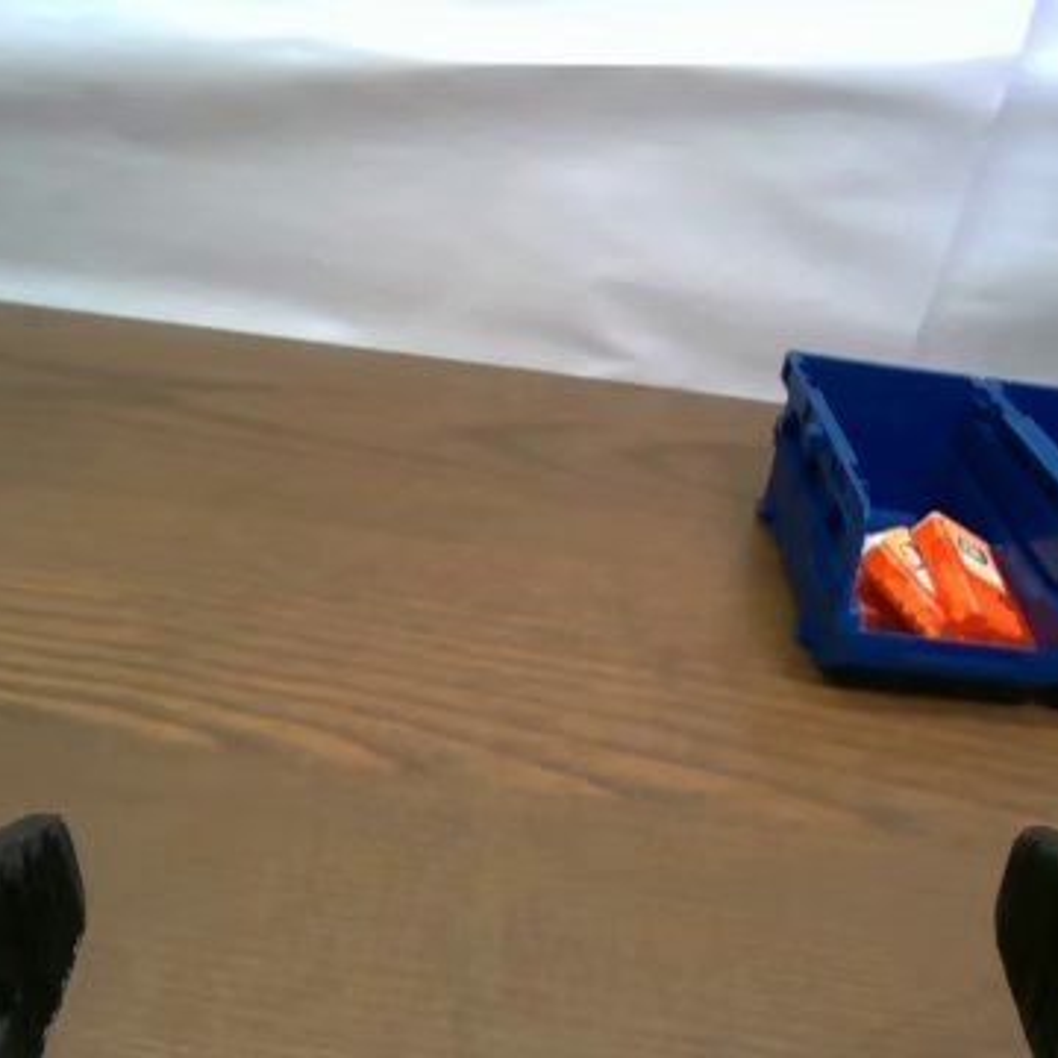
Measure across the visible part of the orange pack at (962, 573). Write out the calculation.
Physical size: about 5.6 cm
Edges: (939, 513), (990, 641)
Apparent size = sqrt((990 - 939)^2 + (641 - 513)^2) = 138 px
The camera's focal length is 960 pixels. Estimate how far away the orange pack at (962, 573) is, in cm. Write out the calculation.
Distance = focal length * physical size / apparent size = 960 * 5.6 / 138 = 39.0 cm
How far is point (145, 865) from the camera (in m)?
0.28
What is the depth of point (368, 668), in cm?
36.3
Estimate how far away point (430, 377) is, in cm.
59.2
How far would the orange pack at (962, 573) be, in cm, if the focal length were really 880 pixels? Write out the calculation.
Distance = focal length * physical size / apparent size = 880 * 5.6 / 138 = 35.7 cm
